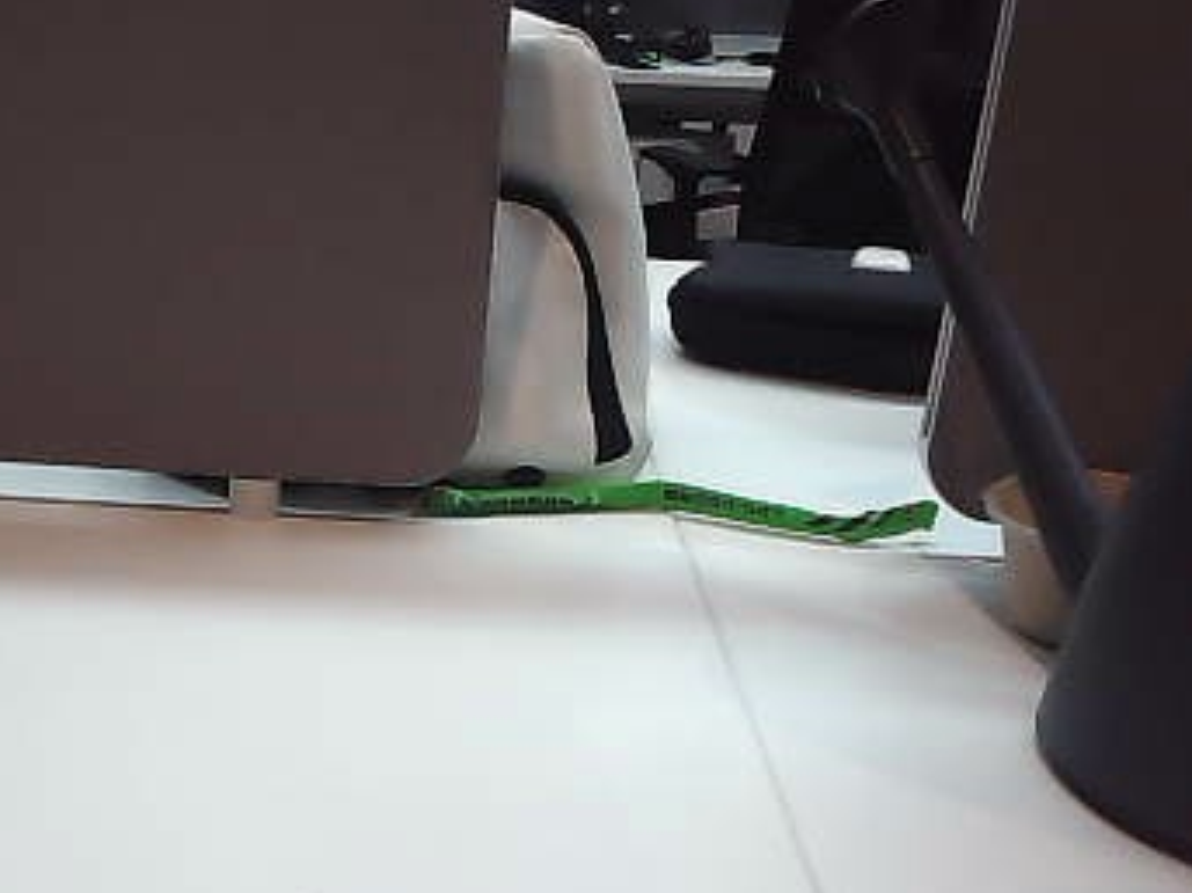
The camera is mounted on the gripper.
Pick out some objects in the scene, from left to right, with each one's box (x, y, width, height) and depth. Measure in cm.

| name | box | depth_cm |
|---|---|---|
| green lanyard | [421, 480, 517, 66] | 76.6 |
| white bag | [459, 10, 191, 473] | 74.7 |
| black office chair | [636, 132, 108, 129] | 340.1 |
| black pouch | [667, 243, 278, 153] | 100.0 |
| beige paper cup | [983, 473, 146, 173] | 63.9 |

